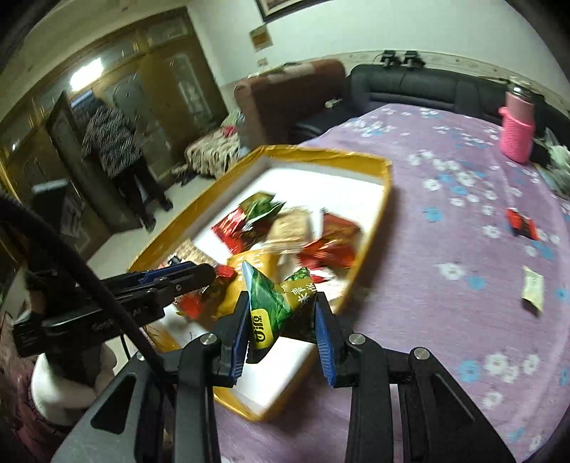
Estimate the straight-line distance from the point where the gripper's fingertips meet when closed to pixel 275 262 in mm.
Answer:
80

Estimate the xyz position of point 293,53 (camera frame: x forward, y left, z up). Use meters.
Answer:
(1.553, -0.107, 1.820)

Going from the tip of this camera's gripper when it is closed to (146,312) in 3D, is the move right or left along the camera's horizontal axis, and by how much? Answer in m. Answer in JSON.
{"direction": "left", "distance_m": 0.076}

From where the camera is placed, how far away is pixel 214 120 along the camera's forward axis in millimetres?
2762

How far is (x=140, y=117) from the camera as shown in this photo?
2033 millimetres

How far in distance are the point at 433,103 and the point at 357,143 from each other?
1181 mm

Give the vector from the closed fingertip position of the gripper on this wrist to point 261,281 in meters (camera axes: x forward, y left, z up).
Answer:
(-0.020, 0.012, 0.016)

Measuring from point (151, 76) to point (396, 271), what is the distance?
3260 millimetres

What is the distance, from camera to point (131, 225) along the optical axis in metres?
2.218

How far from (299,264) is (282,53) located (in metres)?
2.385

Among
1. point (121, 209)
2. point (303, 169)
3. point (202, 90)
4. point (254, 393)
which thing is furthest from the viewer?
point (202, 90)

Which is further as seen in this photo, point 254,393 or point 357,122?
point 357,122

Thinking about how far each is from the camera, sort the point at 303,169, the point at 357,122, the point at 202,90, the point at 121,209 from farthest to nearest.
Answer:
the point at 202,90, the point at 121,209, the point at 357,122, the point at 303,169

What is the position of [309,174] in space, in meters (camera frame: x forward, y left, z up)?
(0.334, -0.041, 0.105)

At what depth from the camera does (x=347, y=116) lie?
4.221ft

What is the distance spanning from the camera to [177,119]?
239.3cm

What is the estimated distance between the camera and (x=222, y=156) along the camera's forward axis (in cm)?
173.9

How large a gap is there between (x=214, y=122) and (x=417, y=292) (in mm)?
3349

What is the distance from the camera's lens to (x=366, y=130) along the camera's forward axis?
16.51 inches

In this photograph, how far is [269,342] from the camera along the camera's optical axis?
96mm

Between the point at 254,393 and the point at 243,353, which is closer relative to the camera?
the point at 243,353

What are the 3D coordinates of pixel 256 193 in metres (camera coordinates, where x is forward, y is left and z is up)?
(0.269, 0.033, 0.059)

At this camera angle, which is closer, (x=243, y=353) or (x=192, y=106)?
(x=243, y=353)

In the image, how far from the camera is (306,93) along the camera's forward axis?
1263mm

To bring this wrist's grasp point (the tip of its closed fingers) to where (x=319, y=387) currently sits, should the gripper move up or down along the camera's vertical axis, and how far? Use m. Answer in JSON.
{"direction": "down", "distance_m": 0.074}

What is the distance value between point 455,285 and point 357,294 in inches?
3.99

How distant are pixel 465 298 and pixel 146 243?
88.52 inches
